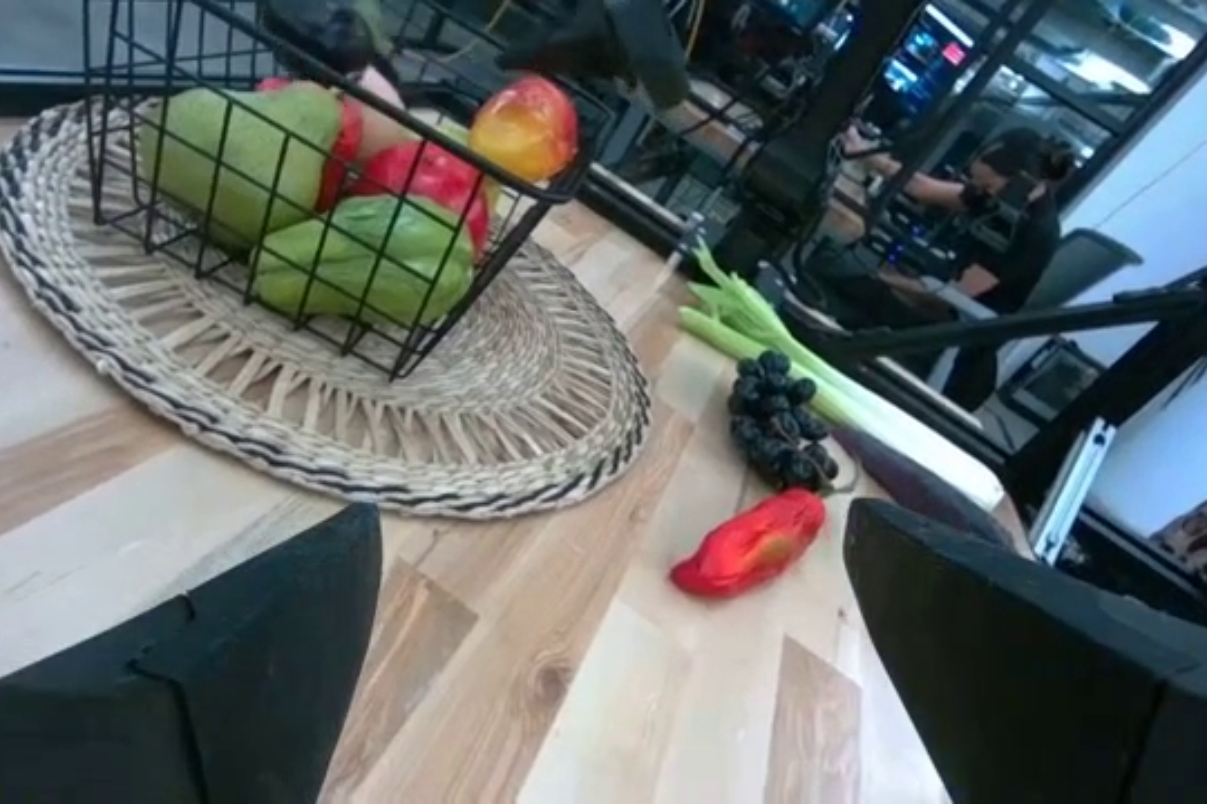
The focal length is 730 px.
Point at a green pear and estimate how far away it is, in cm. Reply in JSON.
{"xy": [240, 135], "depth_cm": 33.5}
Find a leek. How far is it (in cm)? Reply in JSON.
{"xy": [732, 322], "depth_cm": 65.4}
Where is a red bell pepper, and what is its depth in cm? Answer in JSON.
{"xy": [752, 548], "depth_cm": 35.7}
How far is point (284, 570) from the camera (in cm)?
8.2
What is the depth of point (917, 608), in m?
0.09
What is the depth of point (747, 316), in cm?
65.2
